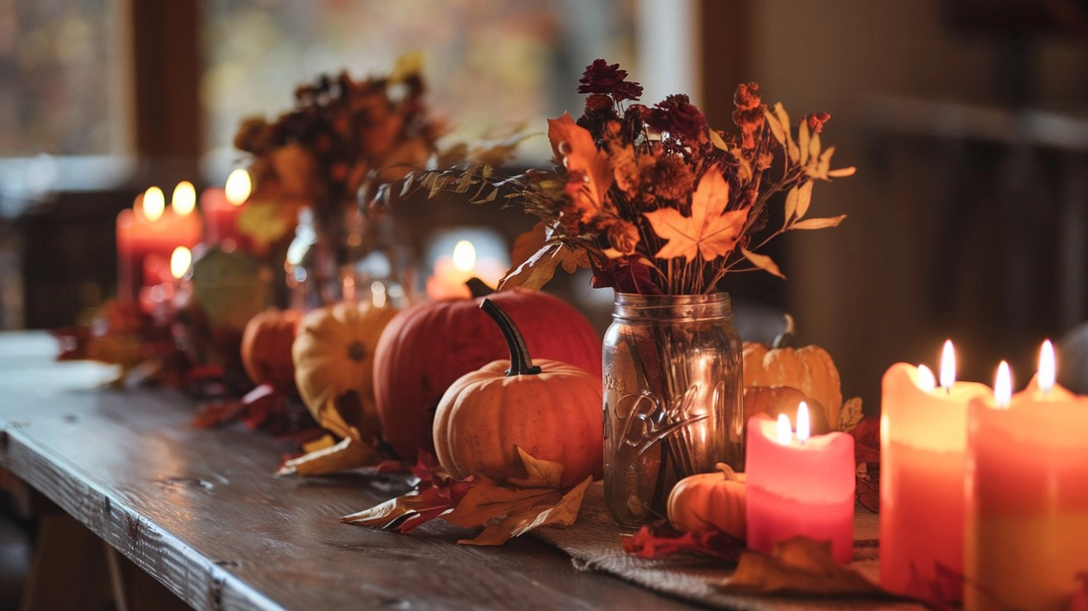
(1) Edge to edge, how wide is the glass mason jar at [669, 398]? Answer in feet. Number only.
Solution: 0.3
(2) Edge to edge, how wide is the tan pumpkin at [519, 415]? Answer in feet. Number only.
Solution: 0.4
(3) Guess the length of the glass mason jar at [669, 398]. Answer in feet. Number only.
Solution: 0.5
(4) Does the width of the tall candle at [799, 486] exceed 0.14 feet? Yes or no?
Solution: yes
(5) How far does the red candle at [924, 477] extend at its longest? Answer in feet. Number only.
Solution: 0.5
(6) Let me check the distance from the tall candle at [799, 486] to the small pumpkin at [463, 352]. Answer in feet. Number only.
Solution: 1.6
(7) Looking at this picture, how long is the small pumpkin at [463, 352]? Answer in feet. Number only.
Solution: 0.6
